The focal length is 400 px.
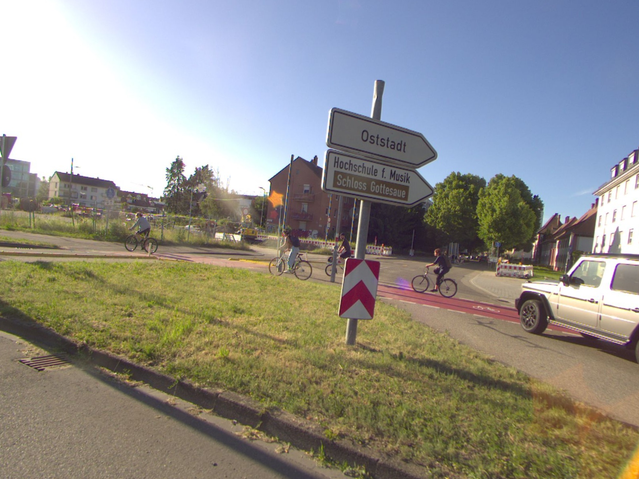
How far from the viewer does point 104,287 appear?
290 inches

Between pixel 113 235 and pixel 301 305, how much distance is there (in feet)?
60.4

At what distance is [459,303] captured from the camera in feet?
44.0

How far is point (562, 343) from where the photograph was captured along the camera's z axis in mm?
8311

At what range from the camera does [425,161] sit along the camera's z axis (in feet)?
17.9

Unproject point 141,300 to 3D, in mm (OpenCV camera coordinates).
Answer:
(-2969, 981, 6636)

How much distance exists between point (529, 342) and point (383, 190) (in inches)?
206

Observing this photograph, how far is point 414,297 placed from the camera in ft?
44.2

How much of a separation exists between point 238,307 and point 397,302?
598 centimetres

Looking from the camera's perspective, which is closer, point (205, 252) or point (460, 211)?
point (205, 252)

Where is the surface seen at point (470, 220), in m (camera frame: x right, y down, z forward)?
(27.99, -3.45, 73.66)

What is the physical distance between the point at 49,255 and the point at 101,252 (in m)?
4.42

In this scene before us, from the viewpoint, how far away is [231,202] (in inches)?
3099

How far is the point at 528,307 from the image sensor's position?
9296 mm

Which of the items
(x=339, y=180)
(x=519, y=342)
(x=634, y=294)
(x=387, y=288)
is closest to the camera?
(x=339, y=180)

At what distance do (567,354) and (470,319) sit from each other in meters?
2.86

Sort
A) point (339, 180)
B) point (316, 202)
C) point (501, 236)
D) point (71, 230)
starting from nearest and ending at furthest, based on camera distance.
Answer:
point (339, 180) → point (71, 230) → point (501, 236) → point (316, 202)

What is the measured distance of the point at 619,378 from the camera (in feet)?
19.7

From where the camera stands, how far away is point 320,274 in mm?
17589

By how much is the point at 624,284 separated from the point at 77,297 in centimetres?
966

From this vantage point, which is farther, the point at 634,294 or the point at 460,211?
the point at 460,211

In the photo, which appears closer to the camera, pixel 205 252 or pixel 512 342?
pixel 512 342

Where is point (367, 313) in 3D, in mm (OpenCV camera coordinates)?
(639, 942, 5180)
